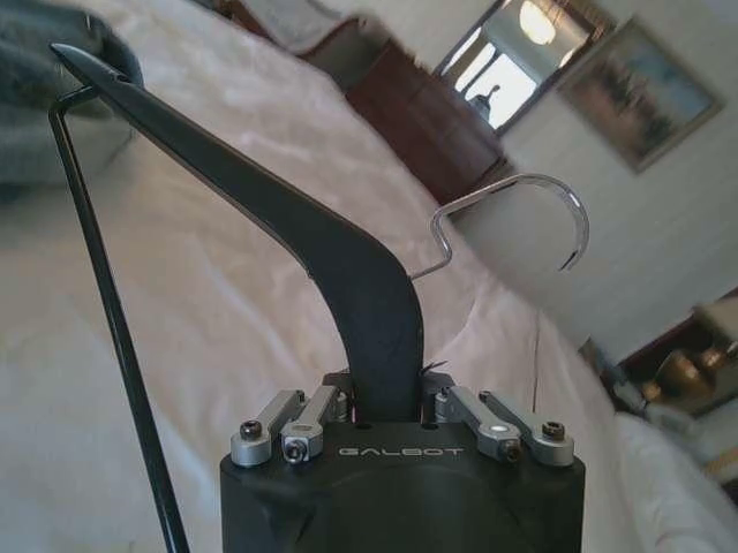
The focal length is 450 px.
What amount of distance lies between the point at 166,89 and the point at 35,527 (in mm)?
661

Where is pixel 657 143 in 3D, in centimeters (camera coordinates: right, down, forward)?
(193.7, -89.1, 293.6)

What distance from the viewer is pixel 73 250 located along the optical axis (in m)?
0.398

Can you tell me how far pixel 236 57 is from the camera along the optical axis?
1.117m

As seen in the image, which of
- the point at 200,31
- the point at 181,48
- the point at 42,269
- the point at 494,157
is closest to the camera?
the point at 42,269

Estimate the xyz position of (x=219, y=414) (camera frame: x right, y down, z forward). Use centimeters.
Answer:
(-12.0, 11.4, 37.7)

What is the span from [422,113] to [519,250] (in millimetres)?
1239

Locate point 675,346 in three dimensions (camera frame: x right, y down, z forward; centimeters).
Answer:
(207.7, 45.0, 297.1)

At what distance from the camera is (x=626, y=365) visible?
3106 millimetres

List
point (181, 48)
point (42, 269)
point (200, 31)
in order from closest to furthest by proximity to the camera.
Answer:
point (42, 269)
point (181, 48)
point (200, 31)

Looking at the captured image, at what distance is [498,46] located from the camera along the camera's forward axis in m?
3.185

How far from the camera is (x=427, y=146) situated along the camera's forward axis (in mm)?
3042

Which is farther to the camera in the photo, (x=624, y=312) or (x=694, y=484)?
(x=624, y=312)

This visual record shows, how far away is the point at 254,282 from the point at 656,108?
10.840ft

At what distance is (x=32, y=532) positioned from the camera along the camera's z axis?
252mm

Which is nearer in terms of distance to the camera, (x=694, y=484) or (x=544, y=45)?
(x=694, y=484)

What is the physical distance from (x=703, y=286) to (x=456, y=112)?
201.2 centimetres

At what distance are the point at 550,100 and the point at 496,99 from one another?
0.370 meters

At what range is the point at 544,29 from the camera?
305.7cm

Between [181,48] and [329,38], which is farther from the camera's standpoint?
[329,38]

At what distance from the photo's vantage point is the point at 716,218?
113.53 inches

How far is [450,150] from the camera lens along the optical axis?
9.818 ft

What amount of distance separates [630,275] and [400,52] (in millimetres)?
2206
